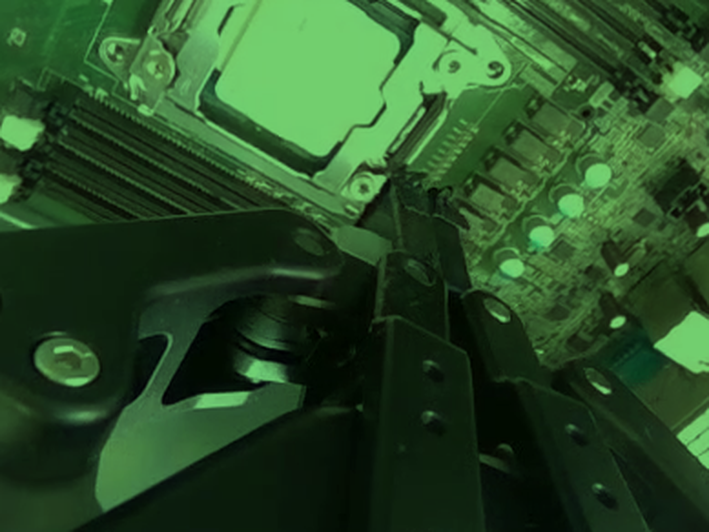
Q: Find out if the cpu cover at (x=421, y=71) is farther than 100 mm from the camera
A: yes
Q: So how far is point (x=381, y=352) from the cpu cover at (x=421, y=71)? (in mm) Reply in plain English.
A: Measured point to point, point (x=381, y=352) and the cpu cover at (x=421, y=71) are 129 mm apart.
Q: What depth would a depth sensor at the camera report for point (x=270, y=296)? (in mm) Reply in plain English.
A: In camera coordinates, point (x=270, y=296) has a depth of 104 mm.
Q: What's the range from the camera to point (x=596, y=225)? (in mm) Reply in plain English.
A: Along the camera's viewing axis, point (x=596, y=225) is 238 mm out.
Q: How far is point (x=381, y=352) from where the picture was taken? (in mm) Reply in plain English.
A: Relative to the camera, point (x=381, y=352) sits at a depth of 92 mm.
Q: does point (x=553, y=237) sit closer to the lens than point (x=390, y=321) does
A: no
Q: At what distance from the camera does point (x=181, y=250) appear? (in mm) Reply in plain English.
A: The distance from the camera to point (x=181, y=250) is 94 mm.
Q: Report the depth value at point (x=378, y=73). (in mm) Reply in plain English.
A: From where the picture was taken, point (x=378, y=73) is about 203 mm away.
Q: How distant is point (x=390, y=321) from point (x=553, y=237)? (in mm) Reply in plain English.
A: The distance separating point (x=553, y=237) and point (x=390, y=321) is roughly 146 mm.
